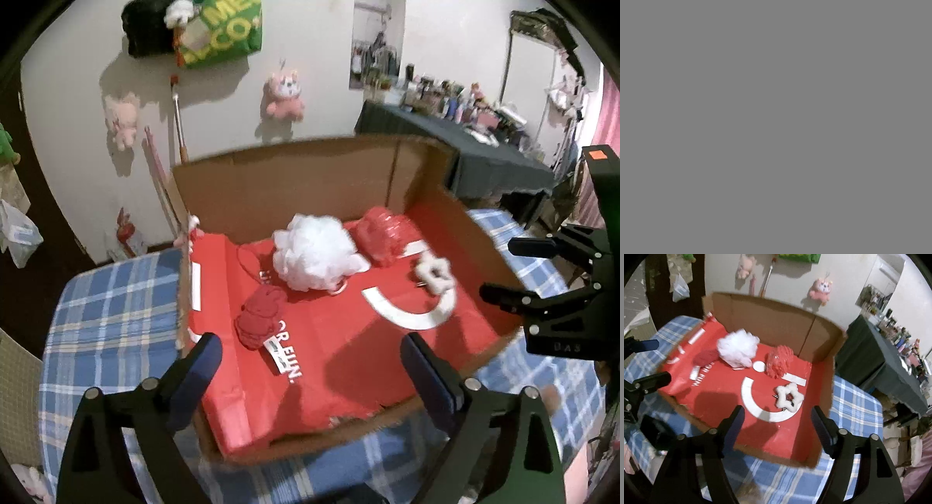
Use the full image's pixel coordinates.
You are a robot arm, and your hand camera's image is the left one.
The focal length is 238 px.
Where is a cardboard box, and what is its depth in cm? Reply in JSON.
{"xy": [294, 182], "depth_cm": 27.5}
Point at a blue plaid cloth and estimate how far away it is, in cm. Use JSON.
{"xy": [116, 295], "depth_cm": 26.3}
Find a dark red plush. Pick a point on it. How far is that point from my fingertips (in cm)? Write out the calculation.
Where the fingertips would meet: pixel (310, 331), depth ~ 13.1 cm
Dark red plush: pixel (260, 318), depth ~ 22.0 cm
Forward = object depth - fingertip depth = 22.0 - 13.1 = 8.9 cm
Right of the fingertips ~ -4.7 cm
Down from the fingertips ~ 1.2 cm
Total distance = sqrt(forward**2 + right**2 + down**2) = sqrt(8.9**2 + (-4.7)**2 + 1.2**2) = 10.1 cm
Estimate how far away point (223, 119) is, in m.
0.890
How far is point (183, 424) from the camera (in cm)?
6.4
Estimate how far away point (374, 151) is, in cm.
27.2
